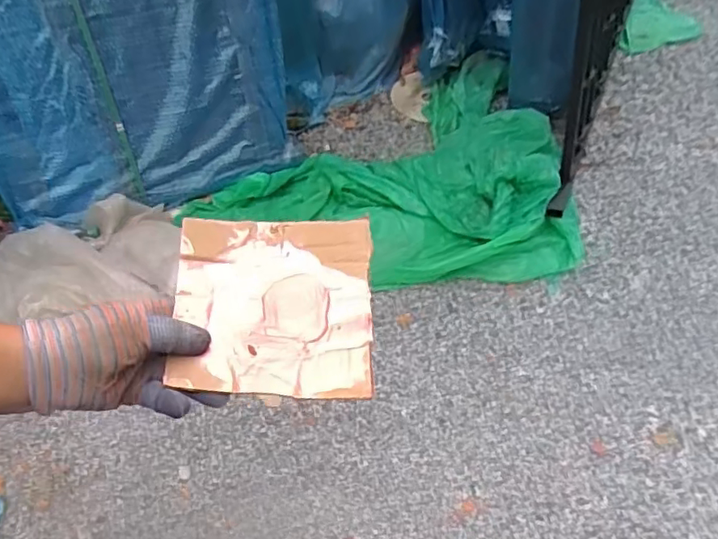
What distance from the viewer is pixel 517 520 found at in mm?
1315

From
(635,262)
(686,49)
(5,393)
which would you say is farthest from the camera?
(686,49)

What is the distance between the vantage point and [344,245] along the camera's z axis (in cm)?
47.7

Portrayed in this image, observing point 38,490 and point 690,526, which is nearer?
point 38,490

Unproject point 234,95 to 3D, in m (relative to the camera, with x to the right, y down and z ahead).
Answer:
(-0.323, -0.437, 1.494)

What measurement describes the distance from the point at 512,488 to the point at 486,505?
75 millimetres

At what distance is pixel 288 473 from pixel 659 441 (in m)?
0.871

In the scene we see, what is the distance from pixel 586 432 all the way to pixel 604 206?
0.725m

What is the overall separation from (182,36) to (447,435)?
1.108m

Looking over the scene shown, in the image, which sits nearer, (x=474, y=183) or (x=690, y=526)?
(x=690, y=526)

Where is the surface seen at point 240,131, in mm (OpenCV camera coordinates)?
(-321, -364, 1563)

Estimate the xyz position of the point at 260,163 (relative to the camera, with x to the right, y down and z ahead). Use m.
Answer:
(-0.278, -0.288, 1.623)

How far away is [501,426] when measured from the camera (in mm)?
1435

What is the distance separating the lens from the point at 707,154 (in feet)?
6.810

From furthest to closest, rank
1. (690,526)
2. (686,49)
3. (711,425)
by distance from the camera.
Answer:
(686,49) > (711,425) > (690,526)

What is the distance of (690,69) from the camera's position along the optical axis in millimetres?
2322

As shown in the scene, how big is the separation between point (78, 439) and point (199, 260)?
100.1cm

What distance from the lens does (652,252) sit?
5.938ft

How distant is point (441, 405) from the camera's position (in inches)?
56.49

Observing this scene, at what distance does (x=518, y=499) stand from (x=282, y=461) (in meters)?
0.529

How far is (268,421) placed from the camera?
1330mm

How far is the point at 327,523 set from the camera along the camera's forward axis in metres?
1.243

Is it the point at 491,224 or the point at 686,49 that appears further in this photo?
the point at 686,49
